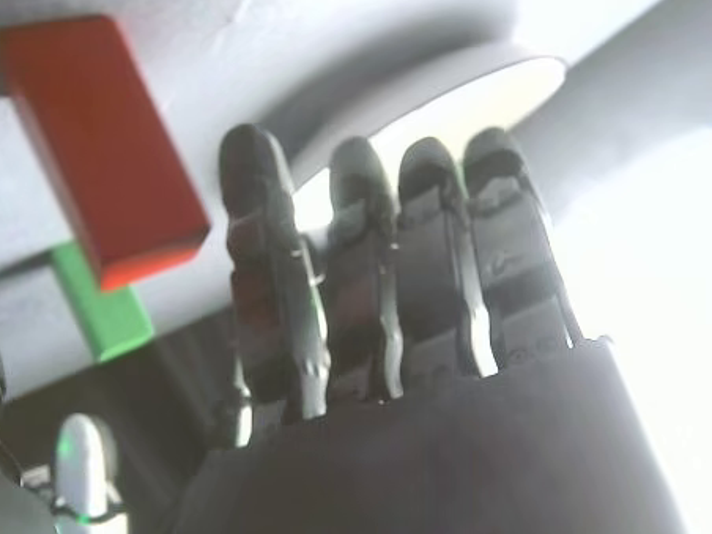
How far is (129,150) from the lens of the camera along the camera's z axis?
122 mm

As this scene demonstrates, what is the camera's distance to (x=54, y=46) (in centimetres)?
12.0

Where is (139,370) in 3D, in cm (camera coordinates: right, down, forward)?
(-30.6, 14.7, 71.2)

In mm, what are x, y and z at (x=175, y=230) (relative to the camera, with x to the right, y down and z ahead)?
(-42, -8, 121)

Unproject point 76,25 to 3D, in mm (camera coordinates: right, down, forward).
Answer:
(-65, -56, 124)

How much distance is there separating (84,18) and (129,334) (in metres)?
0.162

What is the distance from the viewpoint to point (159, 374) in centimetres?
72.5

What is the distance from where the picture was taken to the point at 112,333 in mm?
244

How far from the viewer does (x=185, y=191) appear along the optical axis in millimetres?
125

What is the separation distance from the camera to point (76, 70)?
0.397 ft

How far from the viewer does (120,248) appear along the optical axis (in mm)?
114

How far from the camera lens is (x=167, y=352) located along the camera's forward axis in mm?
731

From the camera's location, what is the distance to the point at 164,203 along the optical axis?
12.2 cm

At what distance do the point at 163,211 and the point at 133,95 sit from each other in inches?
1.15
